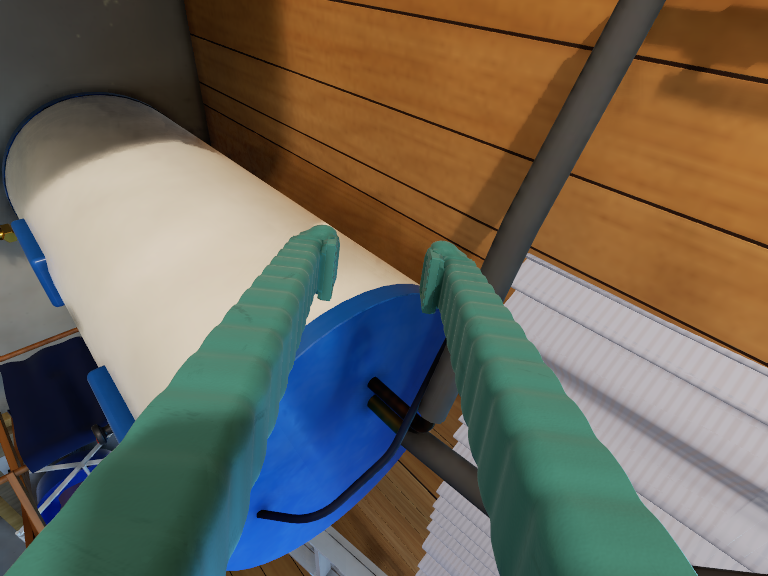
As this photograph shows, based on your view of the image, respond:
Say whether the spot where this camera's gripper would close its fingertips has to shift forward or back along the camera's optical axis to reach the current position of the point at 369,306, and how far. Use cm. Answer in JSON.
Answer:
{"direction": "forward", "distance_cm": 26.5}

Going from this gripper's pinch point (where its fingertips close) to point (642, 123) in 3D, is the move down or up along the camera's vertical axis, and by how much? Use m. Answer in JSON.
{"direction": "up", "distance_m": 0.194}

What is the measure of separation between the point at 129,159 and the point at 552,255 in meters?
0.876

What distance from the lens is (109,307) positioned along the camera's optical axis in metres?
0.702

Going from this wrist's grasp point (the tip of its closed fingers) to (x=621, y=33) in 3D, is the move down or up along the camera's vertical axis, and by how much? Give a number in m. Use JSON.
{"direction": "up", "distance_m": 0.242}

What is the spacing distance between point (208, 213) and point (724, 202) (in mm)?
752

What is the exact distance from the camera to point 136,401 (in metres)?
0.627

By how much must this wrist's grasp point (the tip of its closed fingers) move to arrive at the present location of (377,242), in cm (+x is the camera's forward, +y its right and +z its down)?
(74.0, -1.3, -9.8)

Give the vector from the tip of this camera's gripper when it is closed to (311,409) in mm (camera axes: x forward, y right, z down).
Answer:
(289, -99, 184)

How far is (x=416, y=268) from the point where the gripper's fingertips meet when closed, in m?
0.675

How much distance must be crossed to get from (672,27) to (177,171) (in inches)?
33.07

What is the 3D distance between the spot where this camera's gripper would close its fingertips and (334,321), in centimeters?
25.3

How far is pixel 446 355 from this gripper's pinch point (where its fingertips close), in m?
0.285

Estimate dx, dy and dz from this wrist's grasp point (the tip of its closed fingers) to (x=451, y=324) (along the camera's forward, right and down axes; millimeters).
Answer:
(-94, 36, 32)

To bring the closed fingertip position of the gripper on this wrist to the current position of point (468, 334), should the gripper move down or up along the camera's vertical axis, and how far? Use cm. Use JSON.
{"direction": "down", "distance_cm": 3.2}

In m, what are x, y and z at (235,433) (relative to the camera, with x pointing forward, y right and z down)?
(0.085, -0.030, 0.029)

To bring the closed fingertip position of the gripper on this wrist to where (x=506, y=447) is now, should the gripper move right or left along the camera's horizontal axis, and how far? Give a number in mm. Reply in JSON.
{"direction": "right", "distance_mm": 32}

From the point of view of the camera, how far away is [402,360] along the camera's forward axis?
0.715 meters

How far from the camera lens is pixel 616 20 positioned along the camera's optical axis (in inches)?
16.97

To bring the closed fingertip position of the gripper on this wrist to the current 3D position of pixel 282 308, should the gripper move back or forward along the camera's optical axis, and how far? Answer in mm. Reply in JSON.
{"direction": "back", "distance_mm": 148}
